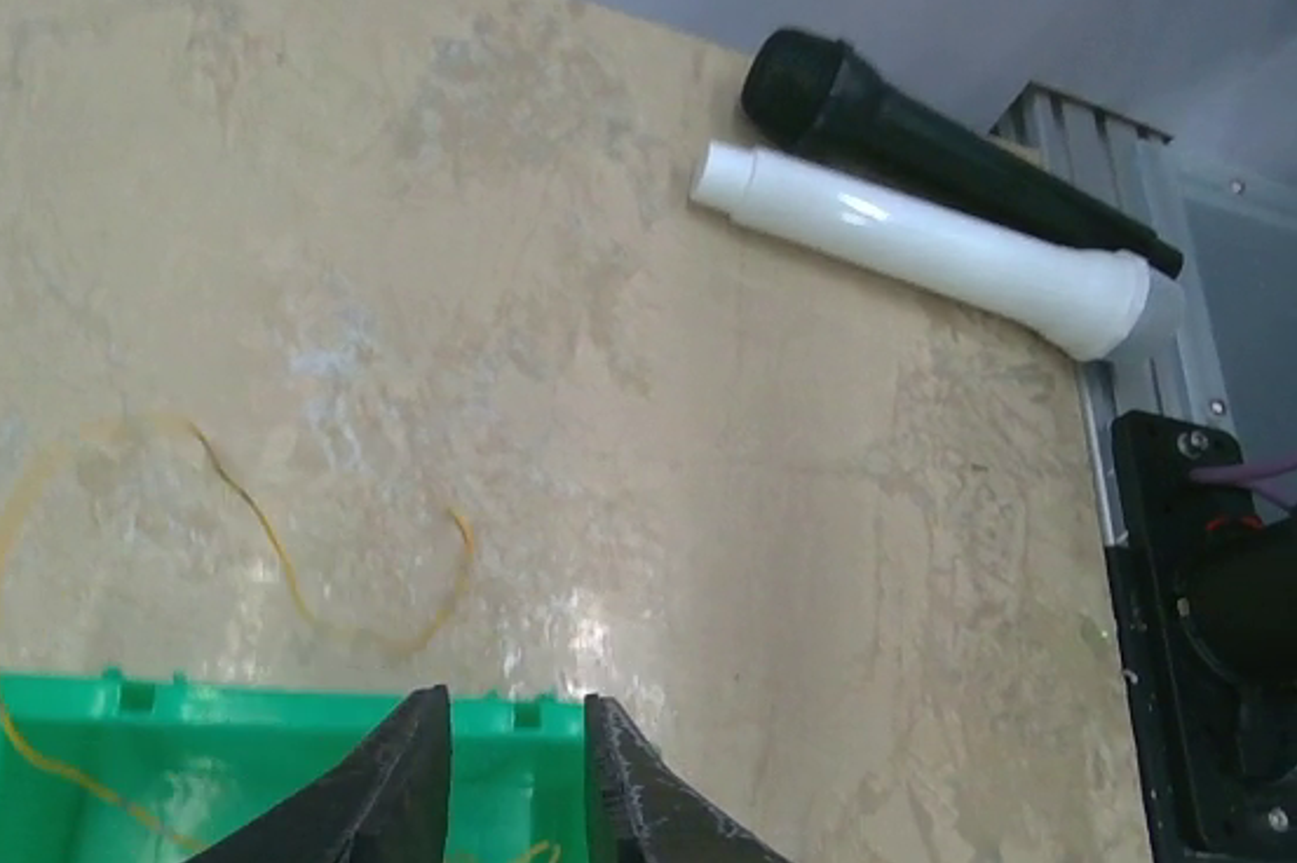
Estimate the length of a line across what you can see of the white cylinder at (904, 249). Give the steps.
True size ≈ 23.0 cm
Edge pixels: (692, 189), (1175, 326)
Size in the image = sqrt((1175 - 692)^2 + (326 - 189)^2) = 502 px
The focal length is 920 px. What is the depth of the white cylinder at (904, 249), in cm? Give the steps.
Depth = focal length * true size / size in the image = 920 * 23.0 / 502 = 42.2 cm
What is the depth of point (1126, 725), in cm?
37.9
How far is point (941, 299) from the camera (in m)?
0.431
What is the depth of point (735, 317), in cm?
39.0
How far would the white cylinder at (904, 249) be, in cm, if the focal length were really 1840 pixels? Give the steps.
Depth = focal length * true size / size in the image = 1840 * 23.0 / 502 = 84.3 cm
